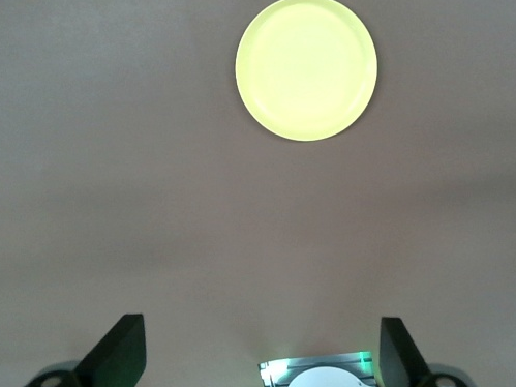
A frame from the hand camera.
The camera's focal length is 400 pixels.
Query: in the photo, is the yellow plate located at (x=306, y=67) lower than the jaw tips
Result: no
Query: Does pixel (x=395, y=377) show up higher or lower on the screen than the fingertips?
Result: lower
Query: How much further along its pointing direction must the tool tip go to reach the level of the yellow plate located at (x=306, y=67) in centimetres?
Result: 39.2 cm
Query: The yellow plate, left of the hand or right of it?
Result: right
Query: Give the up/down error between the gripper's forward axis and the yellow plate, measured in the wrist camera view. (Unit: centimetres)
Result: up 16.7 cm
